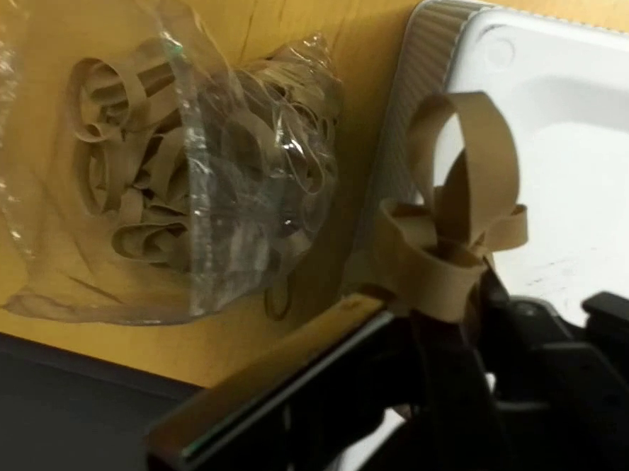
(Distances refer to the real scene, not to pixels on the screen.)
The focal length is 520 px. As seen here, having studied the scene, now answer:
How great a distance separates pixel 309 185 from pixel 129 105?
104mm

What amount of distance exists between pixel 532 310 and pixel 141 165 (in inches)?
9.66

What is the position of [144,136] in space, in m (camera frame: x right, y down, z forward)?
(-0.093, -0.055, 0.298)

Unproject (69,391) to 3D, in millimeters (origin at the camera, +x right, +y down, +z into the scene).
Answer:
(-241, 155, 540)

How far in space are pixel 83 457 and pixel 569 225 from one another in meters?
0.540

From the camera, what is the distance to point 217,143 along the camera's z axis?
221 mm

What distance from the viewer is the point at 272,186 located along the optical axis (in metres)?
0.272

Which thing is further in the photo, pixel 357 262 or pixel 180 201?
pixel 357 262

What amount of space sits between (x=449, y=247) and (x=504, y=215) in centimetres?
1.6

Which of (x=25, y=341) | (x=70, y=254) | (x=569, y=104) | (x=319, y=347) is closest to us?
(x=319, y=347)

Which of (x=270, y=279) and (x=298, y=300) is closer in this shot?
(x=270, y=279)

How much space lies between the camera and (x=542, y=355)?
105 mm

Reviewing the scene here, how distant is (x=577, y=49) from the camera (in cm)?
22.8

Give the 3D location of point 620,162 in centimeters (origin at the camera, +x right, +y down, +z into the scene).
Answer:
(15.4, -3.7, 24.9)

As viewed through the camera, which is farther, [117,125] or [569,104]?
[117,125]

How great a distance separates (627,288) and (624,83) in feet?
0.367

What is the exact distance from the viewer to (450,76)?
0.775ft

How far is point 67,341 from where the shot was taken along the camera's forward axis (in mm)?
517

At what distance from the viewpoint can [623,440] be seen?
0.259 ft

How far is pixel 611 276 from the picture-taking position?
27.0 centimetres

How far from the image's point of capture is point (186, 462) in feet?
0.277

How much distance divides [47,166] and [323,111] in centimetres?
25.2

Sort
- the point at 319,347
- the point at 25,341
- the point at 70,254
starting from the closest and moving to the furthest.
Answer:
the point at 319,347, the point at 70,254, the point at 25,341
